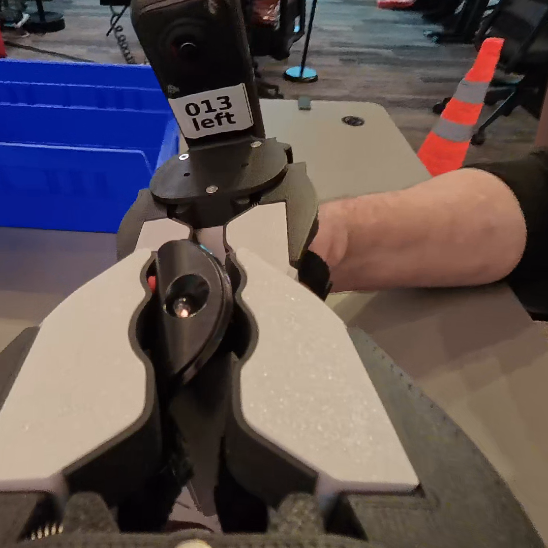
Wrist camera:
From where the picture was taken, pixel [362, 149] is about 62 centimeters away.
The camera sees pixel [442, 35] at a depth of 401 centimeters.
The range from the camera to pixel [412, 201] is 35 centimeters.
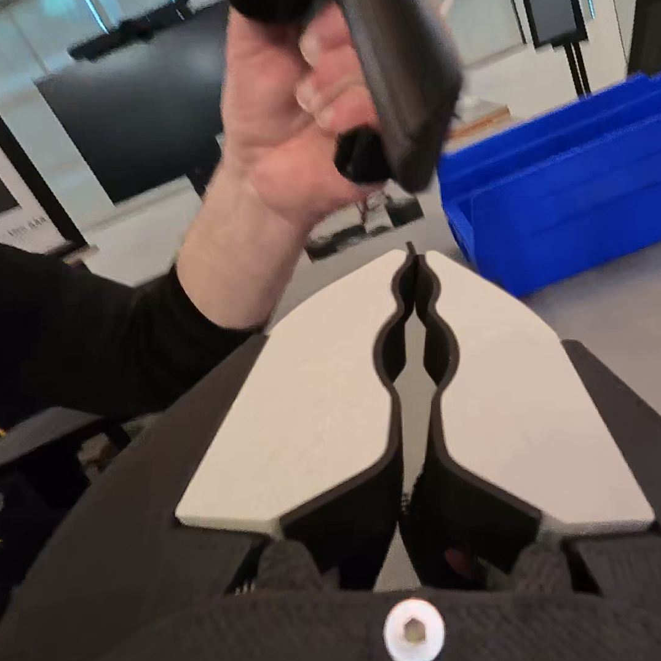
From where the picture was taken, pixel [97, 161] is about 392 centimeters away.
The camera sees pixel [152, 102] at a depth of 370 centimeters.
The range from the camera to pixel [241, 520] is 7 centimeters.
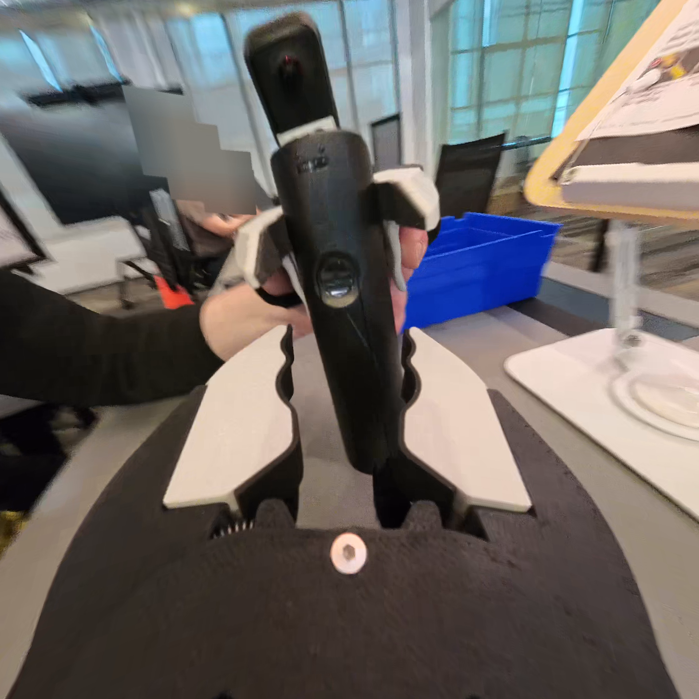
From where the picture was taken, pixel [24, 338] is about 29 centimeters away.
The camera sees pixel [199, 0] at a depth of 327 centimeters.
The range from the camera to pixel [534, 160] is 469 centimeters.
